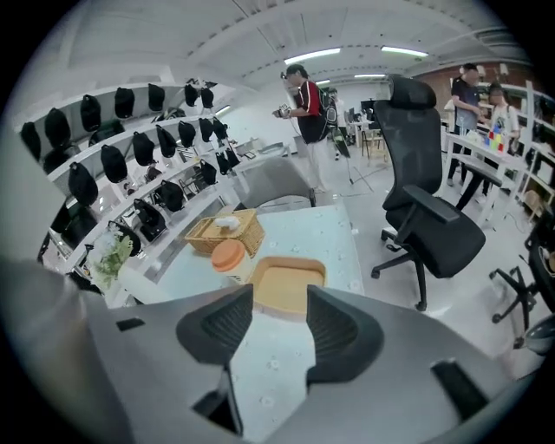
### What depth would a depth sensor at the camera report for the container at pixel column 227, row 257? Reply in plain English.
The z-distance from the camera to the container at pixel column 227, row 257 is 25.9 cm.

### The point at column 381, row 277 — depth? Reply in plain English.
The distance from the camera to the point at column 381, row 277 comes out to 76.4 cm.

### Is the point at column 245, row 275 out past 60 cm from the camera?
no

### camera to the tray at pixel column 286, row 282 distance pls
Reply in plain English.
Looking through the camera, the tray at pixel column 286, row 282 is about 30.1 cm away.

